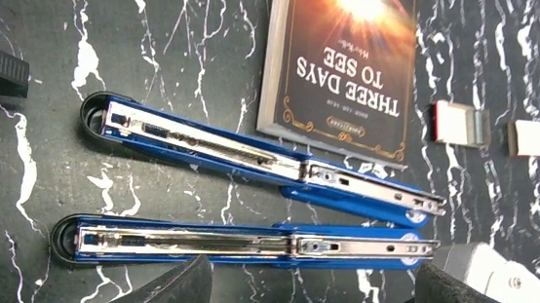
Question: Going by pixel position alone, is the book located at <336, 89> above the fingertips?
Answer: yes

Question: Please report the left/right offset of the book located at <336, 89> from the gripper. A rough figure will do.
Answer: right by 2 centimetres

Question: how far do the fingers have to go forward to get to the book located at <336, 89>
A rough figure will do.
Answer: approx. 21 centimetres

